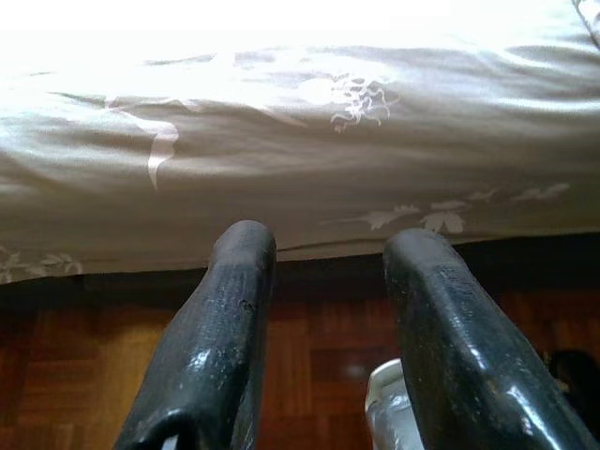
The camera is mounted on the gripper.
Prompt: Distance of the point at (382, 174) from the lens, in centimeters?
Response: Approx. 31.7 cm.

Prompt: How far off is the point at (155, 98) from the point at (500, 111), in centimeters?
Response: Approx. 27.7 cm.

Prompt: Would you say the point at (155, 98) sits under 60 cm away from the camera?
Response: Yes.

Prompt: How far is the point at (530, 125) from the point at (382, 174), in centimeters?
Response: Approx. 12.0 cm.

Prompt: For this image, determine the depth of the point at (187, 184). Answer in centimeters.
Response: Approx. 31.7 cm.

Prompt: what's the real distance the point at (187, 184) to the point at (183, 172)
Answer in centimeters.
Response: Approx. 1.0 cm.

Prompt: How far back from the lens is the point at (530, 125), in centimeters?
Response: Approx. 29.2 cm.

